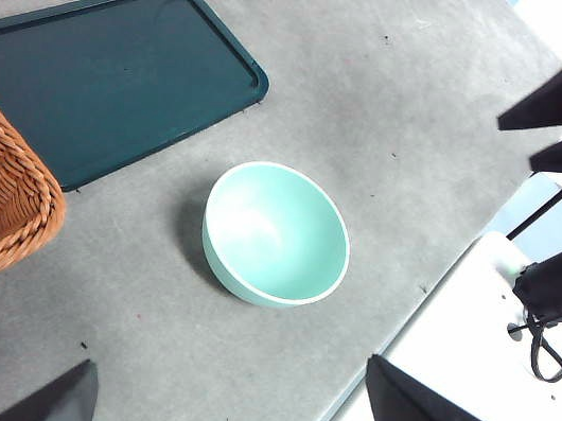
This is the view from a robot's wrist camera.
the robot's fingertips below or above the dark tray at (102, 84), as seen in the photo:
below
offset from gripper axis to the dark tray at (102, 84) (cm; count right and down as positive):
-12, -6
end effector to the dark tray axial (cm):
34
